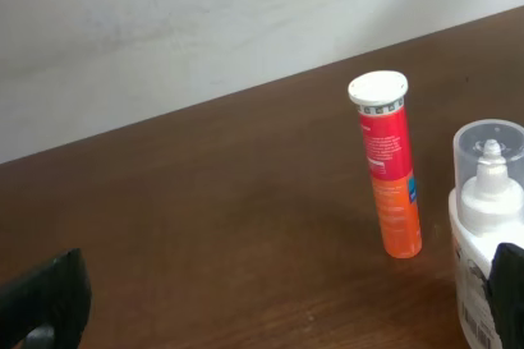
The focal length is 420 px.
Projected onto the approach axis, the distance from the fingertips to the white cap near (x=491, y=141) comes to 7.6 centimeters.
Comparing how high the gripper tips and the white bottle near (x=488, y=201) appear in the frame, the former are lower.
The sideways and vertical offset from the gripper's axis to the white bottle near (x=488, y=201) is 8.5 centimeters right and 3.7 centimeters down.
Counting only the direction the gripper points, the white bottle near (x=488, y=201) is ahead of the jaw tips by 7.4 centimeters.
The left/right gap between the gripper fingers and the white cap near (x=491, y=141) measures 8.1 centimeters right.
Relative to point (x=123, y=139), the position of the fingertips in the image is lower.
